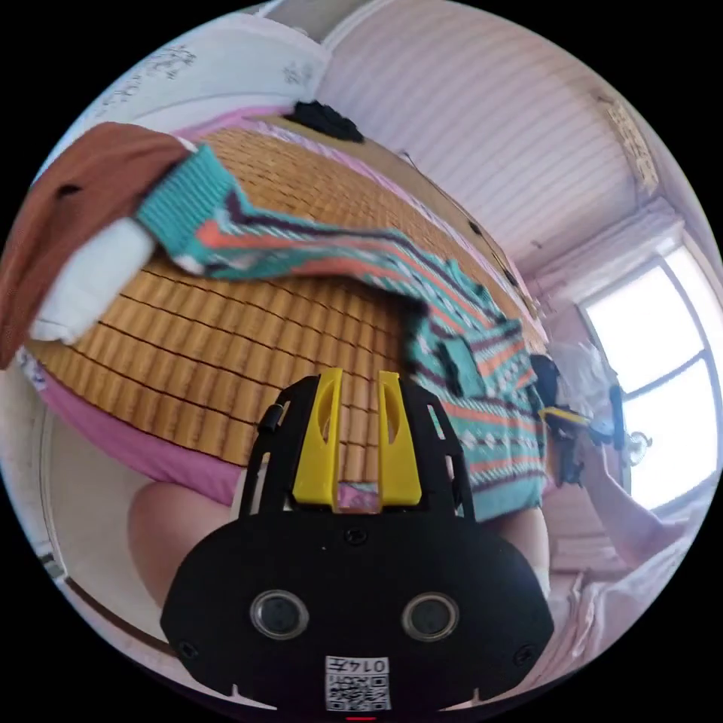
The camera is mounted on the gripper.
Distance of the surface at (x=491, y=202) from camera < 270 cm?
yes
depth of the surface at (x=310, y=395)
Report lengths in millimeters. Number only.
98
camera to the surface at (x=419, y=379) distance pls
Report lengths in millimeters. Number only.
276
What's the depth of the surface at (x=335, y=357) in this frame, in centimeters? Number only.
24
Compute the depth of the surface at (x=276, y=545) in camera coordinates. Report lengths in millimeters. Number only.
41
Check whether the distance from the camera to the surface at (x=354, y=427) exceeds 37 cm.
no
